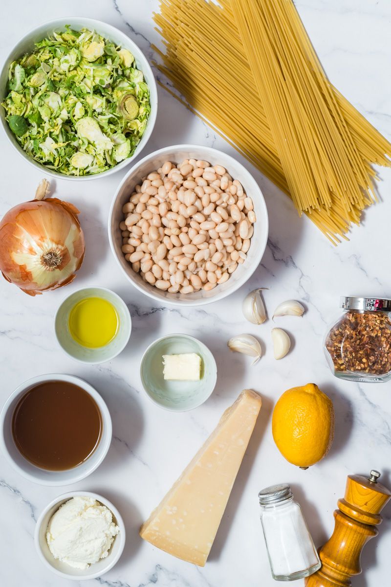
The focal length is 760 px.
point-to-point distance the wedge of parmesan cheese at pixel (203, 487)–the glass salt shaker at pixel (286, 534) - 9.4 cm.
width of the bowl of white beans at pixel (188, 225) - 15.6 cm.
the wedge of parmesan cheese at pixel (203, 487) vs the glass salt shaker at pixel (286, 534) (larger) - The wedge of parmesan cheese.
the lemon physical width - 6.0 cm.
